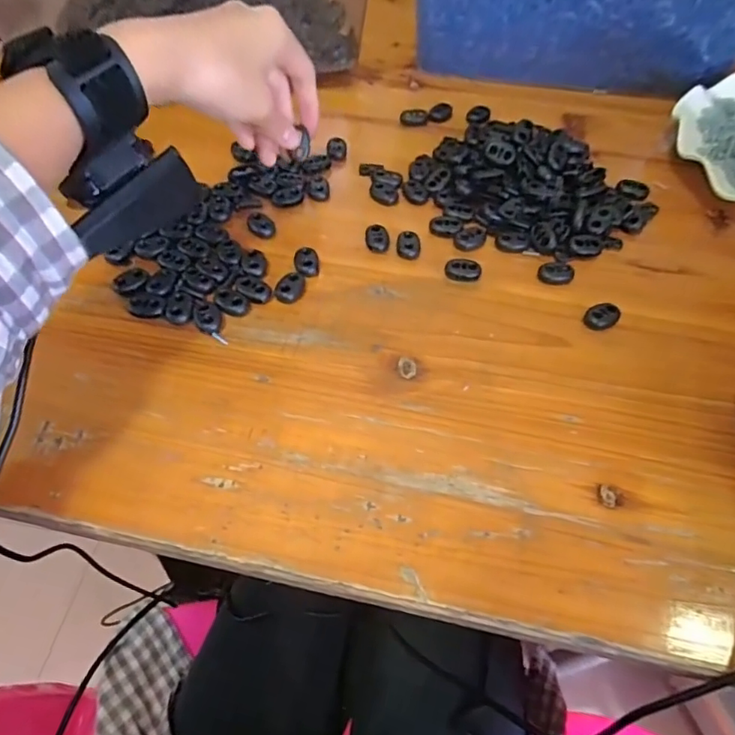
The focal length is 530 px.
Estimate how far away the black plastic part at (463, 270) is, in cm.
32.7
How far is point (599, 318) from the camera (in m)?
0.306
